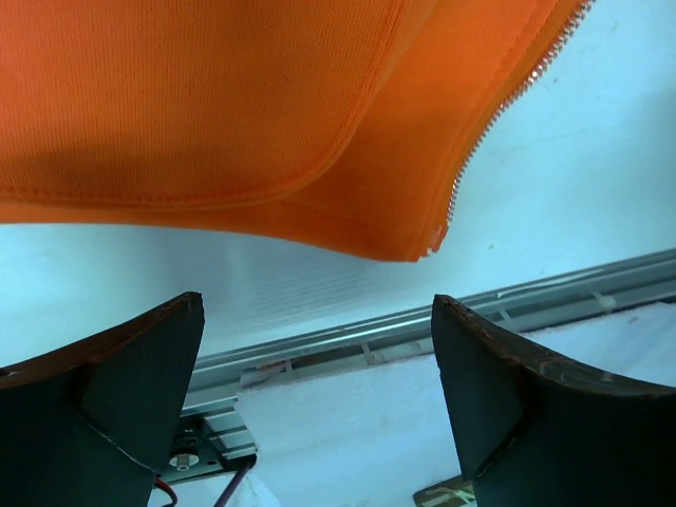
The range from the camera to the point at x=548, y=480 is three inches.
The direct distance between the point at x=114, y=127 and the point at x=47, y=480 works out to three inches.
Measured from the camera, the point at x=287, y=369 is ten inches away.
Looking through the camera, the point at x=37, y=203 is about five inches away.
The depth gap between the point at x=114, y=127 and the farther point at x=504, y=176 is three inches.
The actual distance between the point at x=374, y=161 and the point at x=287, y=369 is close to six inches.
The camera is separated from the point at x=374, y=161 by six inches.
